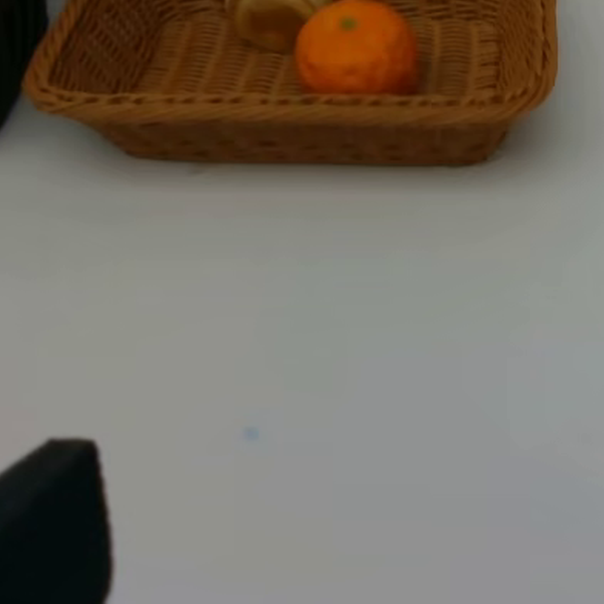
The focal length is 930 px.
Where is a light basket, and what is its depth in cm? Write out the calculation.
Position in the image: (295, 142)
Edge pixels: (38, 47), (556, 42)
Apparent span = √((556 - 38)² + (47 - 42)²) = 518 px
True span ≈ 29.2 cm
Depth = focal length · true span / apparent span = 930 · 29.2 / 518 = 52.4 cm
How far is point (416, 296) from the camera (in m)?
0.478
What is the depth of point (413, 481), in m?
0.405
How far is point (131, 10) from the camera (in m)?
0.611
